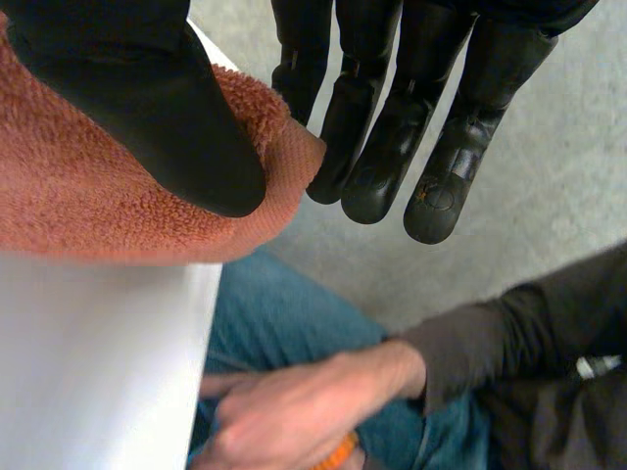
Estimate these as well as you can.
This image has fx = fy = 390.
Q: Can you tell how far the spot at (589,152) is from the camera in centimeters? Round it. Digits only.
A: 65
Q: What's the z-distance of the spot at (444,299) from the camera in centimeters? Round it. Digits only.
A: 87
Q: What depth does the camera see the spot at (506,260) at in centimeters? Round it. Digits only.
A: 80
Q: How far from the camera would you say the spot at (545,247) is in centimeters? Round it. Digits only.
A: 77
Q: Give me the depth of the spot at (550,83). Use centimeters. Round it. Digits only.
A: 60
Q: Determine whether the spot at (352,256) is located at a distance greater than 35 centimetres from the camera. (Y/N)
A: Y.
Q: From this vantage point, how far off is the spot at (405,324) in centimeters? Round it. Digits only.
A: 93
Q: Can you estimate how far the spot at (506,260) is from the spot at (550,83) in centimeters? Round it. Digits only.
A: 36
